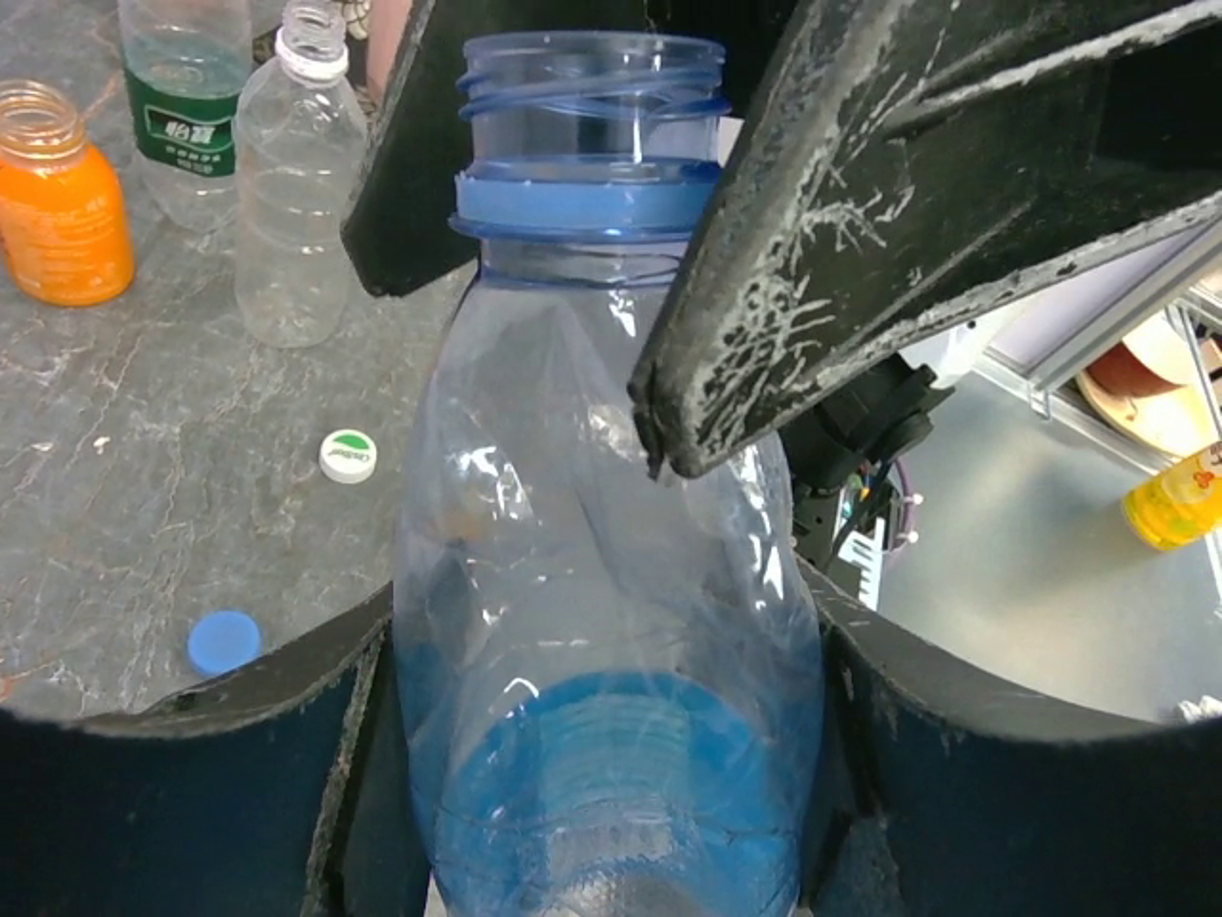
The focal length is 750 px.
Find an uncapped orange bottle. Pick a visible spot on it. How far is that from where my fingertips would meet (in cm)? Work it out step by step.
Where the fingertips would meet: pixel (613, 554), depth ≈ 14.9 cm
Uncapped orange bottle: pixel (63, 193), depth ≈ 38.7 cm
Forward = object depth - fingertip depth = 38.7 - 14.9 = 23.8 cm
Right of the fingertips ≈ -29.1 cm
Down from the fingertips ≈ -15.8 cm
Distance = √(forward² + right² + down²) = √(23.8² + (-29.1)² + (-15.8)²) = 40.8 cm
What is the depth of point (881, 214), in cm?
7.1
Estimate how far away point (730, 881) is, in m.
0.09
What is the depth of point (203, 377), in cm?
45.0
